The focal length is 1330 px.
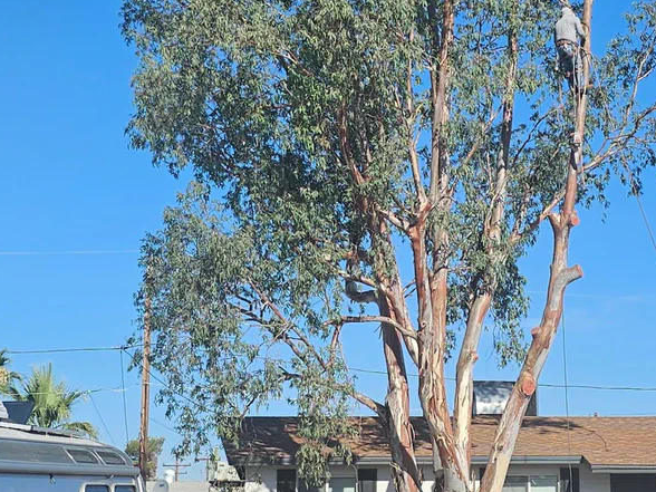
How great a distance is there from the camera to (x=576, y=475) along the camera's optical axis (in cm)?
2880

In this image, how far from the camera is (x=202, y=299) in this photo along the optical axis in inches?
941

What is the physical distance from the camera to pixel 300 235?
2376cm

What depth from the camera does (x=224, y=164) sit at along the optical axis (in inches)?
985

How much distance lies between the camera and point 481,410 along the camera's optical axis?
32136 mm

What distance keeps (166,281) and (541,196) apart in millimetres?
7330

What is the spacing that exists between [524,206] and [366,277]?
3.77 meters

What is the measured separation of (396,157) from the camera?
877 inches

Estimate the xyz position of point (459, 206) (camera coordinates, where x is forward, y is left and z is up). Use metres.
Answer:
(23.93, -2.37, 0.71)

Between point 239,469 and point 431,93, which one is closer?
point 431,93

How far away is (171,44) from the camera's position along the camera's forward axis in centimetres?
2380

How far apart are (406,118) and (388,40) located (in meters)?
1.57

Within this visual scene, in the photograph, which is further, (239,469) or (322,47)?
(239,469)

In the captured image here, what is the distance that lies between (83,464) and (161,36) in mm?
13635

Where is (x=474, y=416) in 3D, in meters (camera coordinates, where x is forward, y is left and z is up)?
(31.97, -3.53, -4.09)

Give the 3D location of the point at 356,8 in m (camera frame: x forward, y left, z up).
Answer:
(22.01, -0.48, 3.94)

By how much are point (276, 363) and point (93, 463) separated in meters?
9.36

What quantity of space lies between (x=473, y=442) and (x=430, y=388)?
6.05m

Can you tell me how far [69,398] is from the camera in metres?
38.4

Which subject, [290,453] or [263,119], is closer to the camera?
[263,119]

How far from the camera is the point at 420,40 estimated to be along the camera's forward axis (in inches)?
908
